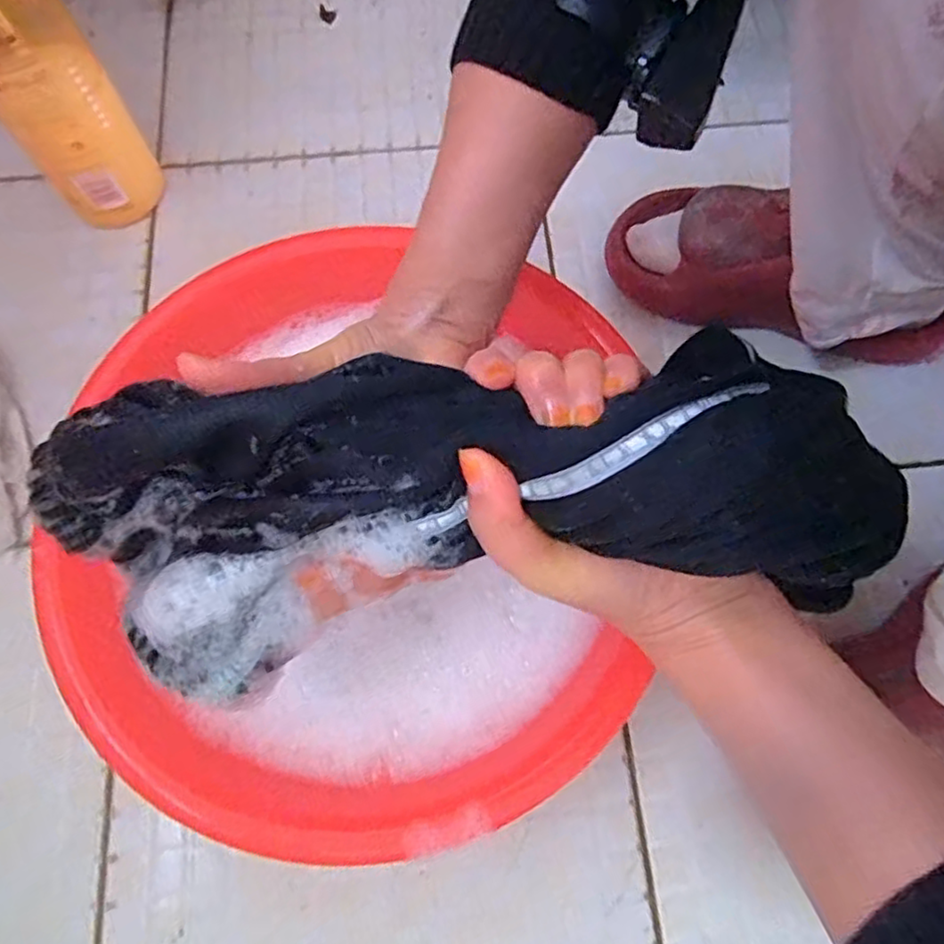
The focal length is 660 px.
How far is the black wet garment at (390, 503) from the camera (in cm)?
23.3
